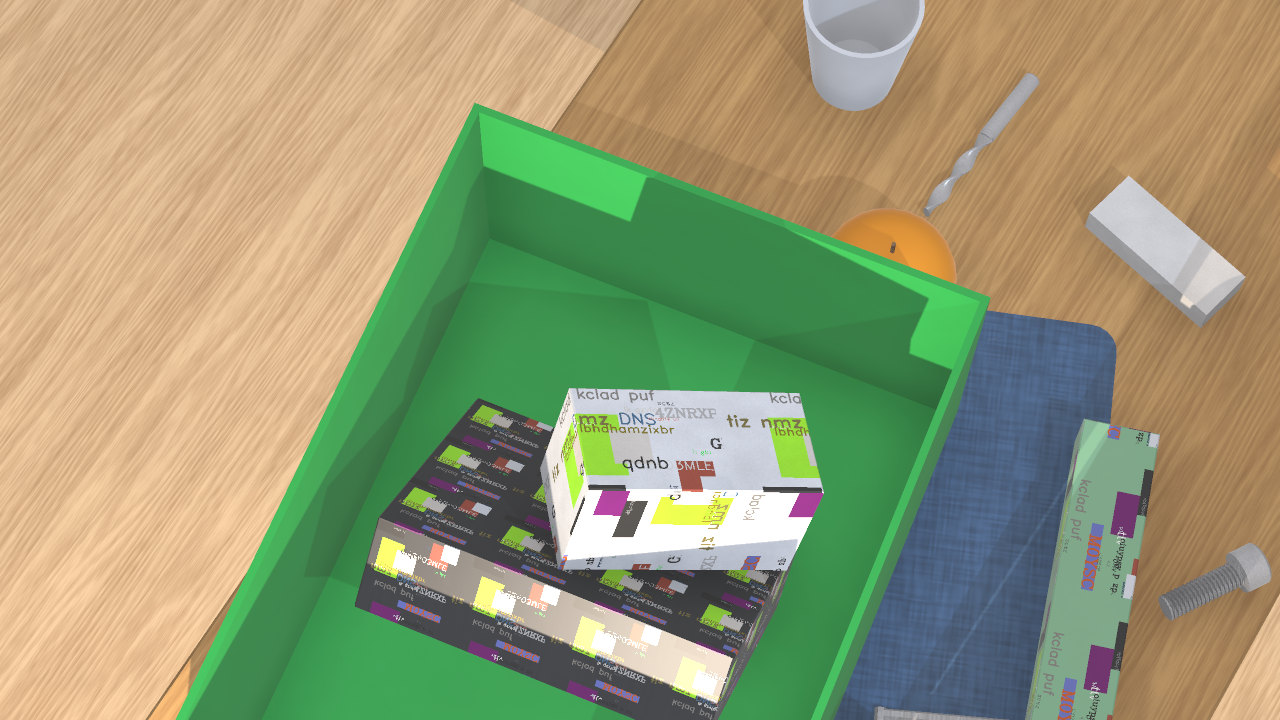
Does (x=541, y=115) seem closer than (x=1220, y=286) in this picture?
No

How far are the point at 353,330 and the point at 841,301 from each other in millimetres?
1069

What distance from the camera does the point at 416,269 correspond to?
5.505 ft

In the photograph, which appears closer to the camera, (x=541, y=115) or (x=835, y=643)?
(x=835, y=643)

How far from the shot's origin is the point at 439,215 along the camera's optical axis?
5.521 ft

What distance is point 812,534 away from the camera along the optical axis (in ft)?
5.80

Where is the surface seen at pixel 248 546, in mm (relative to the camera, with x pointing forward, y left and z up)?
(2643, 336, -160)

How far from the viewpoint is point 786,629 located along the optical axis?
1747 millimetres

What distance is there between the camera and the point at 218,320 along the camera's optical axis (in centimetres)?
272.2

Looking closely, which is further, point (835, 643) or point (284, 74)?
point (284, 74)

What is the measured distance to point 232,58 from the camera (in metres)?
2.82

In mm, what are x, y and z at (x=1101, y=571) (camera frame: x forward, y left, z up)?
(1724, -258, -118)

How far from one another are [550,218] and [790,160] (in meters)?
0.17

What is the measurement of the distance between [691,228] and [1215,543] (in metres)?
0.36

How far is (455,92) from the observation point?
9.215 ft

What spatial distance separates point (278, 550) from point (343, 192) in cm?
118.8

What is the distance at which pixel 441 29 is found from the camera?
283.3cm
